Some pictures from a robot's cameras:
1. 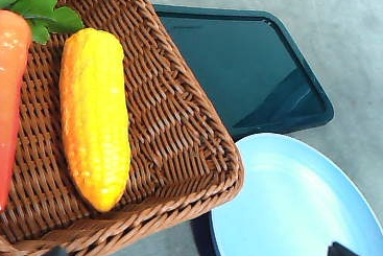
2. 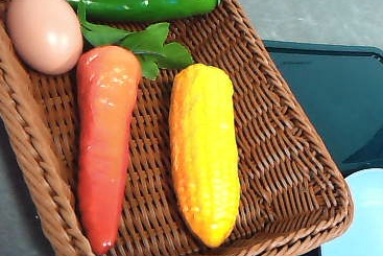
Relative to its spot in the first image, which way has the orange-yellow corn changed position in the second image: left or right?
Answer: Right
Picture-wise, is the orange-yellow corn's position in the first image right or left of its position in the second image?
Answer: Left
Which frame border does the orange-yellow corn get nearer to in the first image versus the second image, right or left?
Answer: Left
